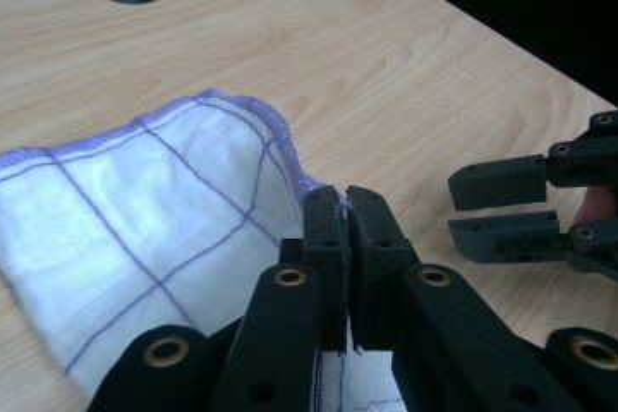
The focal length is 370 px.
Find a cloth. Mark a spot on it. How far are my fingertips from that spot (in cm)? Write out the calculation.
Where the fingertips would meet: at (337, 231), depth ≈ 11.4 cm
Cloth: at (129, 222), depth ≈ 15.9 cm
Ahead = object depth − fingertip depth = 15.9 − 11.4 = 4.5 cm
Right of the fingertips ≈ -8.5 cm
Down from the fingertips ≈ -0.1 cm
Straight-line distance = √(ahead² + right² + down²) = √(4.5² + (-8.5)² + (-0.1)²) = 9.6 cm
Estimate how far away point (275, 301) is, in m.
0.066
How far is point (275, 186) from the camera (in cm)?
18.9
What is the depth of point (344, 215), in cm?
10.1
